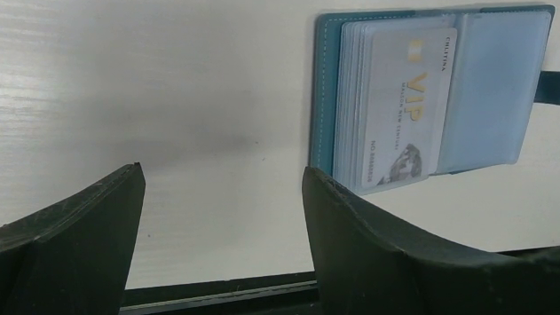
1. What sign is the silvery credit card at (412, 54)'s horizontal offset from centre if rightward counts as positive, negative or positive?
positive
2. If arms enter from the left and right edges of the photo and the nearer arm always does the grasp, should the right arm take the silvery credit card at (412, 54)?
yes
